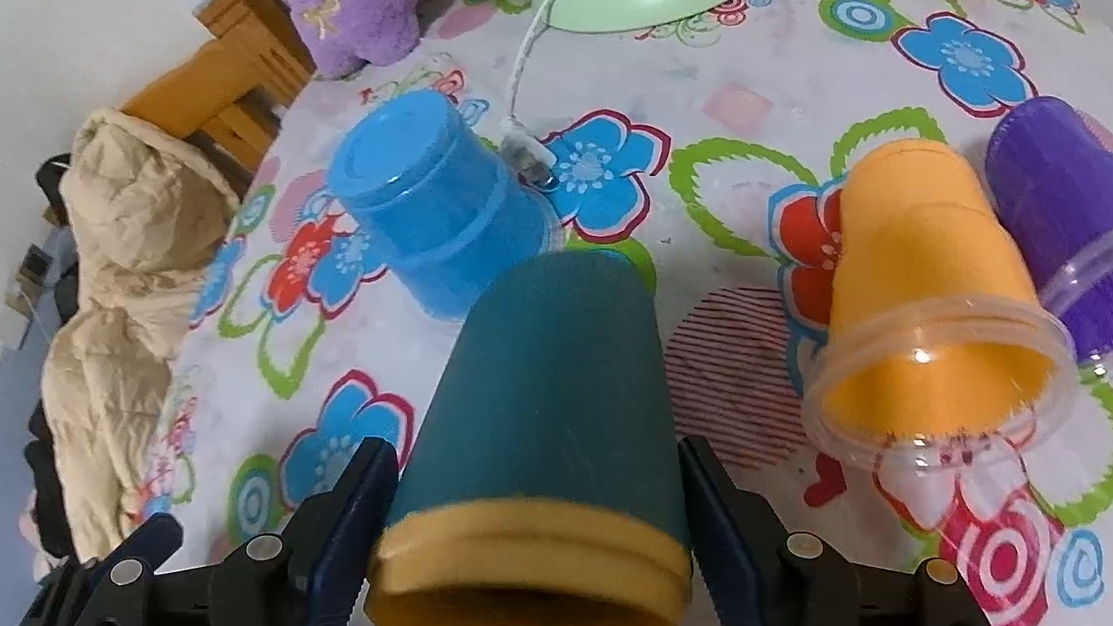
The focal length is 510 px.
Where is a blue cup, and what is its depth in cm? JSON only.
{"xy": [449, 215], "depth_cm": 16.9}
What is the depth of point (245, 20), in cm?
39.5
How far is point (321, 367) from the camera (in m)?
0.243
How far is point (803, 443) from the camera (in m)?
0.138
